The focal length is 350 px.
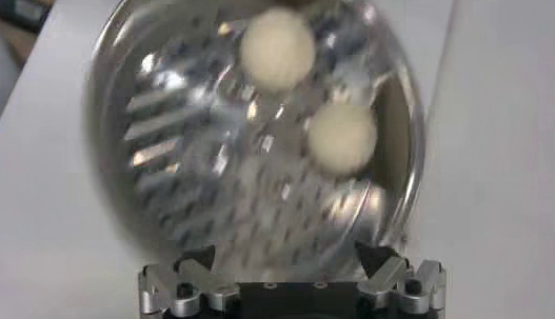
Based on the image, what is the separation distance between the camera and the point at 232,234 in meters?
0.332

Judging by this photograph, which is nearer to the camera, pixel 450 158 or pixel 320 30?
pixel 320 30

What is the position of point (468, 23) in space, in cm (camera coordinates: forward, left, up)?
(64.7, -35.0, 24.9)

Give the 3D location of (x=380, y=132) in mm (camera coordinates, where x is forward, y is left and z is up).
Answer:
(378, -111, 29)

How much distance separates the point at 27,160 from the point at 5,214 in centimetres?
6.5

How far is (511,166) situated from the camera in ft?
1.703

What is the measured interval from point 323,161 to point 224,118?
113mm

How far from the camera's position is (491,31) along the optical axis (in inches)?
23.36

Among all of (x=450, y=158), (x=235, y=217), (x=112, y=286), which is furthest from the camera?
(x=450, y=158)

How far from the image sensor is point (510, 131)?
52.6 centimetres

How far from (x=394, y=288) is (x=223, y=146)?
0.724 feet

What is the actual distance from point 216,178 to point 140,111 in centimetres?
9.2

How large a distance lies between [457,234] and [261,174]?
0.347 meters

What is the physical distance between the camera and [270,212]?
1.148ft

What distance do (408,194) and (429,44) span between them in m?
0.433

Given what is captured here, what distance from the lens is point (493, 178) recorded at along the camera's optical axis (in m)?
0.519

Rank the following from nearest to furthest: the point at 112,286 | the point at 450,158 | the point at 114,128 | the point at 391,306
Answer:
the point at 391,306, the point at 114,128, the point at 112,286, the point at 450,158

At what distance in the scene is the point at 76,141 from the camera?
42.1 centimetres

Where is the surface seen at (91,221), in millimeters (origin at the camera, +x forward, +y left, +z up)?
(415, 228, -76)

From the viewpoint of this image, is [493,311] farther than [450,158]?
No

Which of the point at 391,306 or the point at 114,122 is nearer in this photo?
the point at 391,306

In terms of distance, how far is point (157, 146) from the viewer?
313 mm

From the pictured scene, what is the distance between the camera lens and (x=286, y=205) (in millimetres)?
358
